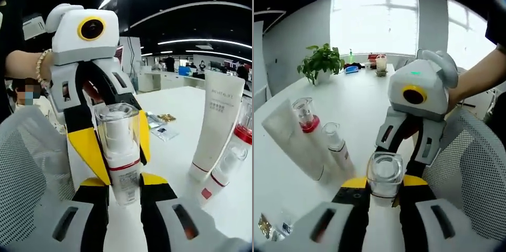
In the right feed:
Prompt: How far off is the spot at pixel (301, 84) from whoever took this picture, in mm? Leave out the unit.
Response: 846

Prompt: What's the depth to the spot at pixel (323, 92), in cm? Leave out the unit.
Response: 60.8

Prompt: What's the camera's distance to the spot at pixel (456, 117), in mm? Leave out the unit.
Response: 193

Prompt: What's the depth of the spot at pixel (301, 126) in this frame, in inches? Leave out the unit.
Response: 5.8

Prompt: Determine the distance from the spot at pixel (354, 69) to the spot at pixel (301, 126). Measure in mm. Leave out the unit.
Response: 1060

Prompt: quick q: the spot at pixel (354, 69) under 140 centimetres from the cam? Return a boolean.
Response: True

